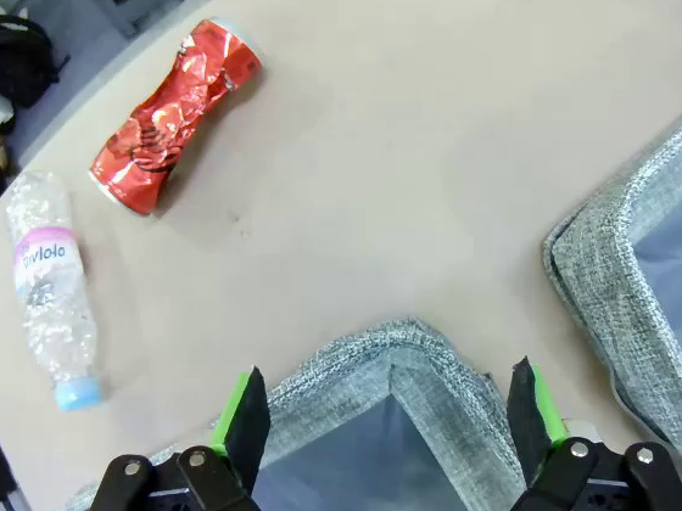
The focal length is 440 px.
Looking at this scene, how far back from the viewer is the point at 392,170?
249mm

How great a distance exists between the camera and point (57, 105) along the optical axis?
1454mm

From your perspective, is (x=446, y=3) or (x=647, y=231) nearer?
(x=647, y=231)

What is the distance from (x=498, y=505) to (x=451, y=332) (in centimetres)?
10.3

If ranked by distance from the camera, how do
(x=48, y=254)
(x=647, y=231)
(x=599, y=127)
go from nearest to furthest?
(x=647, y=231)
(x=599, y=127)
(x=48, y=254)

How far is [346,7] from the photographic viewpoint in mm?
270

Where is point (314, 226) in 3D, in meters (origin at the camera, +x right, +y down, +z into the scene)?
(-0.015, -0.016, 0.255)

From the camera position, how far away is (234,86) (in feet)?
0.825

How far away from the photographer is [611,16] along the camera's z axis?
0.760 ft

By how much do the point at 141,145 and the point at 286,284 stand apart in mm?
121

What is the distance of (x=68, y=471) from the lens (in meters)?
0.273

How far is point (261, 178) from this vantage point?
0.266m

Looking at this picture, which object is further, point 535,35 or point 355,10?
point 355,10

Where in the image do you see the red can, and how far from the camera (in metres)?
(173,117), 0.241 metres

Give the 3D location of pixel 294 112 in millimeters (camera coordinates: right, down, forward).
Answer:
(-30, -89, 267)

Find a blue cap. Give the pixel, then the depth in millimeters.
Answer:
(77, 393), 241 millimeters

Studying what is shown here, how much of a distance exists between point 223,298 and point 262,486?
116 millimetres

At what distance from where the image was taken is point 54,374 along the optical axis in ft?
0.799

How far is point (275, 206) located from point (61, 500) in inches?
11.86
